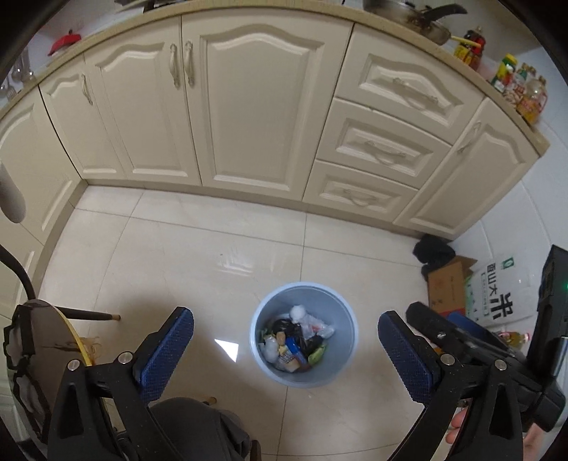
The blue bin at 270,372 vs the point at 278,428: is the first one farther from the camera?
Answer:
No.
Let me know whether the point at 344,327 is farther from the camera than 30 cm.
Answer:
Yes.
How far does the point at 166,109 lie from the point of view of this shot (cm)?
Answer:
Roughly 54.1 cm from the viewpoint.
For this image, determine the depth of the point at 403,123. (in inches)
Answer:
Around 20.1 in.
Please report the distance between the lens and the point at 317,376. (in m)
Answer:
The point at 317,376 sits about 0.483 m away.
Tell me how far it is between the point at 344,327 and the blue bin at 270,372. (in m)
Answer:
0.223 m or so.
